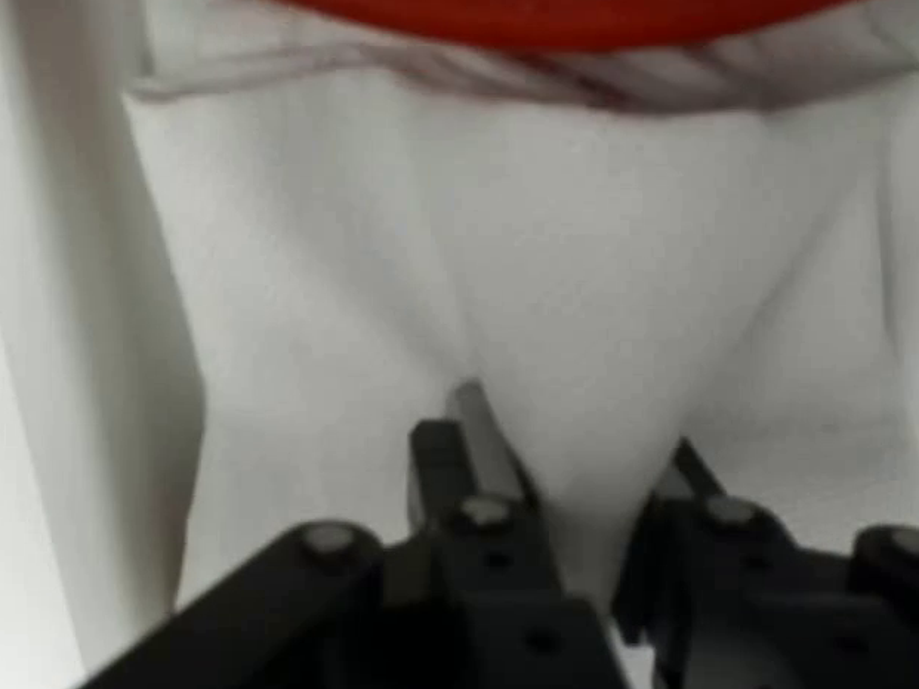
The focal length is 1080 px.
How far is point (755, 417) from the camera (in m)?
0.171
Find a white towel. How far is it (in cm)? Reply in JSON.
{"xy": [569, 228], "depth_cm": 14.0}
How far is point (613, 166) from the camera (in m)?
0.137
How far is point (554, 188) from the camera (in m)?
0.141
